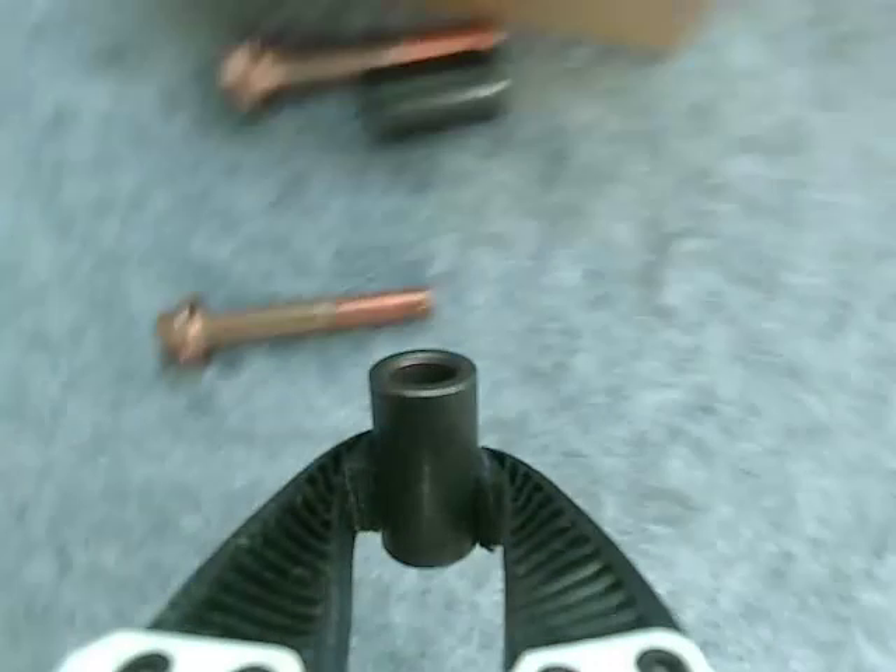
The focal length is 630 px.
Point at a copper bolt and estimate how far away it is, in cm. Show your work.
Location: (191, 332)
Edges: (157, 334), (431, 306)
Apparent size = √((431 − 157)² + (334 − 306)²) = 275 px
True size ≈ 7.5 cm
Distance from the camera = focal length × true size ÷ apparent size = 630 × 7.5 ÷ 275 = 17.2 cm
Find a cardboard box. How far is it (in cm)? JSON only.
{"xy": [654, 24], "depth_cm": 16.5}
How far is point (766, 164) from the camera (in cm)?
17.9
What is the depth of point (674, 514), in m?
0.181
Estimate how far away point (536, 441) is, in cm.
18.2
